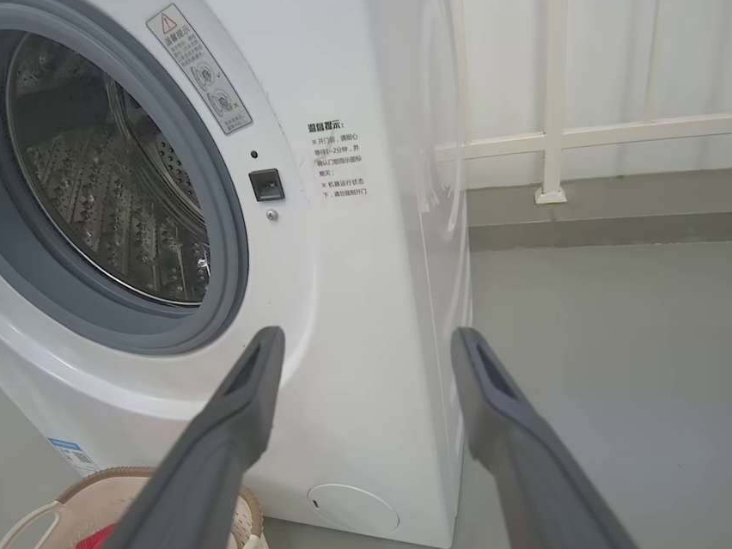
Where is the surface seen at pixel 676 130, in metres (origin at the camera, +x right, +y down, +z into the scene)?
(0.617, -0.287, 0.833)

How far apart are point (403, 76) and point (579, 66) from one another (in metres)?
0.763

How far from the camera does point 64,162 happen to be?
502 millimetres

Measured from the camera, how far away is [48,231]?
1.491 feet

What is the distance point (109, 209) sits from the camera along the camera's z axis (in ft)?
1.844

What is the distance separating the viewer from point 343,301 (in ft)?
0.952

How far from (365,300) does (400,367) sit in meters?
0.062

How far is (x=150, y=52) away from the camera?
0.826ft

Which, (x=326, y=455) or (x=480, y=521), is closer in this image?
(x=326, y=455)

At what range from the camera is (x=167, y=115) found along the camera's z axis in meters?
0.269

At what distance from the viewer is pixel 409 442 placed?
355mm

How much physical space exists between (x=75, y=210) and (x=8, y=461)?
51.7cm

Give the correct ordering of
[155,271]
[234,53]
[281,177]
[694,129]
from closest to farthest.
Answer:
[234,53] → [281,177] → [155,271] → [694,129]

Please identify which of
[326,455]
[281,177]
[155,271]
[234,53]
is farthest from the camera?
[155,271]

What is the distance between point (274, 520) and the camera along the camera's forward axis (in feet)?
1.734

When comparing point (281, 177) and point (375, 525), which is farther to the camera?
point (375, 525)

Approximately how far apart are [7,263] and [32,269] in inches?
0.89

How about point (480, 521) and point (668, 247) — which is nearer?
point (480, 521)

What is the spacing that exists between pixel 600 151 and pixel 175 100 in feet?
3.166

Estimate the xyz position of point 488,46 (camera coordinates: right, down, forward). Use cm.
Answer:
(24.2, -45.1, 82.9)

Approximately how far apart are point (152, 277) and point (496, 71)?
0.751 m

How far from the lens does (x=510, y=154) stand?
923 mm

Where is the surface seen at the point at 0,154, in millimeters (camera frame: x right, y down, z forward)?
(-370, -122, 402)
